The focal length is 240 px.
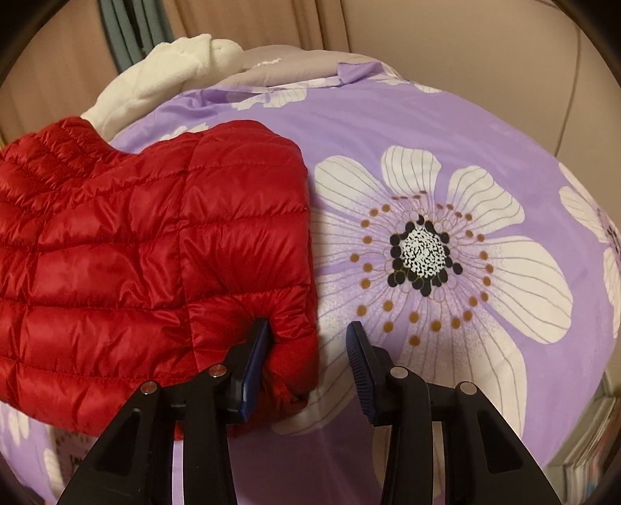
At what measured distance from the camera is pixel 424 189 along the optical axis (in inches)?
6.26

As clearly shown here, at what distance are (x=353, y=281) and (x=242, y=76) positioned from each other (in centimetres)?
52.9

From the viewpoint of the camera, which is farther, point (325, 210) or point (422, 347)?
point (325, 210)

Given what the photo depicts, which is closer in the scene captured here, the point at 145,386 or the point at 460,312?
the point at 145,386

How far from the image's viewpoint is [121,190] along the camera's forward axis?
0.307ft

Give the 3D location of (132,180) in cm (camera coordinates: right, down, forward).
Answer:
(-9.4, -4.5, 9.4)

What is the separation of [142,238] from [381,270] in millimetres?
126

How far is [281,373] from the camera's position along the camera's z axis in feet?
0.299

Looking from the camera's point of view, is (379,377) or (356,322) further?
(356,322)

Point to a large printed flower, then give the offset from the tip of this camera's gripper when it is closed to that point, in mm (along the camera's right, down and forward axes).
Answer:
(423, 249), offset (66, -46, 2)

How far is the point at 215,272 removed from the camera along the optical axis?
0.098 metres

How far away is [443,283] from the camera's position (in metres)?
0.118

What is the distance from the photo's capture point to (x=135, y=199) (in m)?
0.092

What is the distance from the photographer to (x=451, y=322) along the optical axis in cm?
10.4

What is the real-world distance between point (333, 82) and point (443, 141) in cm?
32.0

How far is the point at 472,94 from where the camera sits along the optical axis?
500 mm

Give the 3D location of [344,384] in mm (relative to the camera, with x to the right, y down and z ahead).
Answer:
(15, 54, 98)
